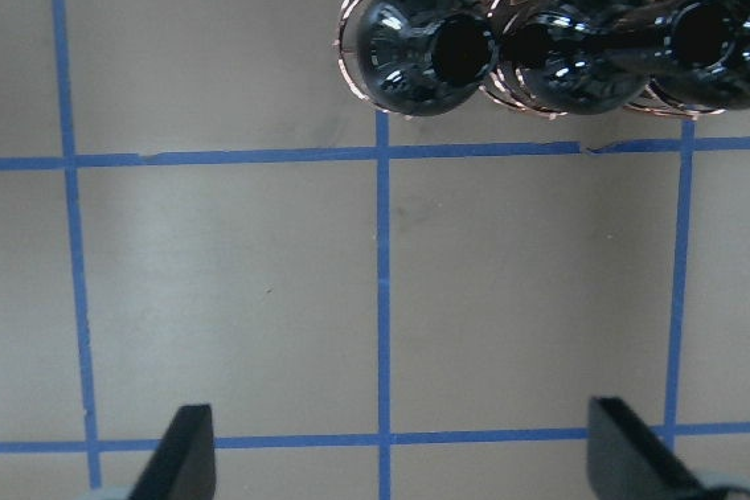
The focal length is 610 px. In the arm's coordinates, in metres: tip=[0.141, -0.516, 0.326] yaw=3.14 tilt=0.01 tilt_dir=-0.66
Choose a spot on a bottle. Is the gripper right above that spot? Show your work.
Bottle: pixel (425, 42)
Spot straight below the gripper: (370, 226)
Error right in the image ≈ 0.016 m
Error up in the image ≈ 0.106 m
Image right, in the arm's axes = (cos(yaw), sin(yaw)) = (cos(3.14), sin(3.14)) = (-1.000, 0.002)
Image up, in the arm's axes = (-sin(yaw), cos(yaw)) = (-0.002, -1.000)
Move = error right * image right + error up * image up = 0.016 * (-1.000, 0.002) + 0.106 * (-0.002, -1.000) = (-0.016, -0.106) m
Target = tip + move = (0.141, -0.516) + (-0.016, -0.106) = (0.125, -0.622) m
Length of the move = sqrt((-0.016)^2 + (-0.106)^2) = 0.107 m
Lined up (within 0.02 m)? 0.107 >= 0.02, so no
